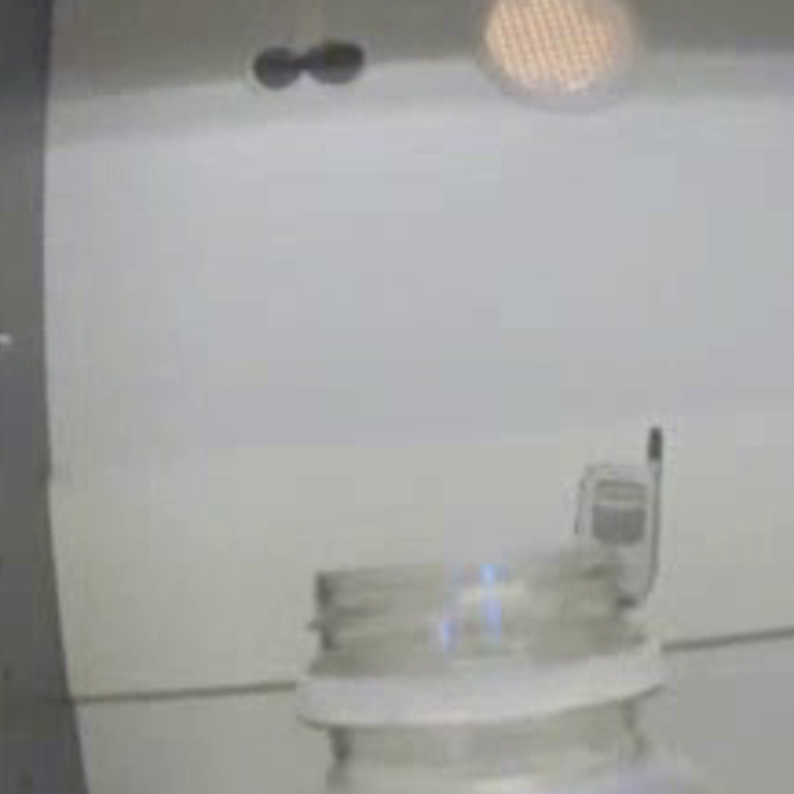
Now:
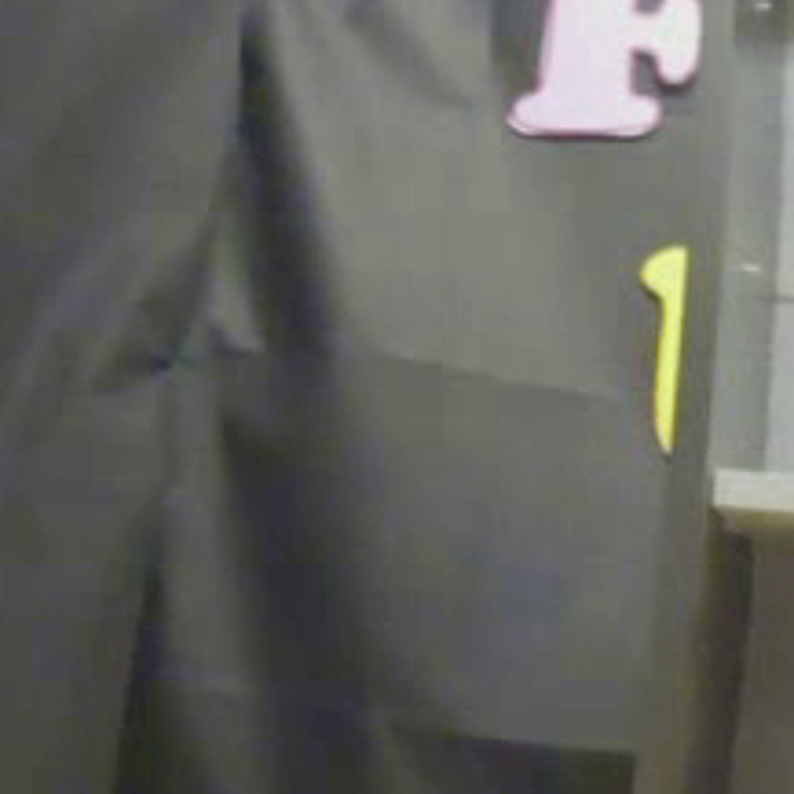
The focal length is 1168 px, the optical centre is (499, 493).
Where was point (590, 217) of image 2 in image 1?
hidden
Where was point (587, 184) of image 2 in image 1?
hidden
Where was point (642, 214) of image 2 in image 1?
hidden
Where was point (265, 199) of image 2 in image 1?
out of view
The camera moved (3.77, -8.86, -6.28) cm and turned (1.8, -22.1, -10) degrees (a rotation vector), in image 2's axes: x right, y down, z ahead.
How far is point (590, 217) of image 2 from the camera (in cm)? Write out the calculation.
Same point in image 1: hidden, so can't triangulate
Estimated depth ≈ 120.8 cm
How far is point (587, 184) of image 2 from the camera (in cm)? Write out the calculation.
Same point in image 1: hidden, so can't triangulate
Estimated depth ≈ 121.8 cm
